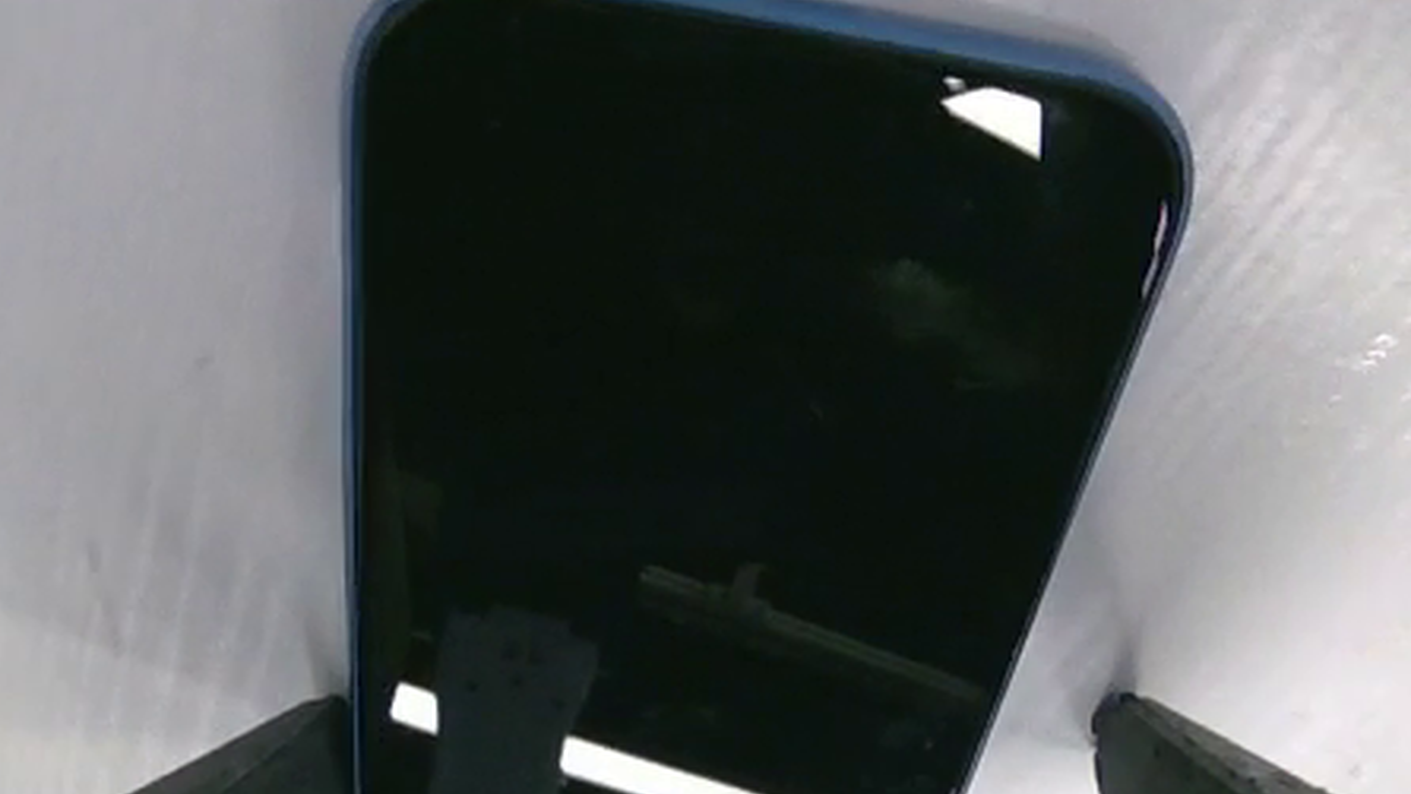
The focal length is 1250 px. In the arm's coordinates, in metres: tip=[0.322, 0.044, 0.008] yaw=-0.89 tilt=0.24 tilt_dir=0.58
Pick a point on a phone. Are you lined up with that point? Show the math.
Phone: pixel (751, 292)
Going straight down, the gripper lands at: (727, 722)
Offset right in the picture: about 0.003 m
Offset up in the picture: about 0.057 m
Picture right, in the arm's axes = (cos(yaw), sin(yaw)) = (cos(-0.89), sin(-0.89)) = (0.629, -0.777)
Picture up, in the arm's axes = (-sin(yaw), cos(yaw)) = (0.777, 0.629)
Move = offset right * picture right + offset up * picture up = 0.003 * (0.629, -0.777) + 0.057 * (0.777, 0.629) = (0.046, 0.034) m
Goal = tip + move = (0.322, 0.044) + (0.046, 0.034) = (0.368, 0.078) m
Distance to move = sqrt(0.046^2 + 0.034^2) = 0.057 m
Lined up (within 0.02 m)? 0.057 >= 0.02, so no
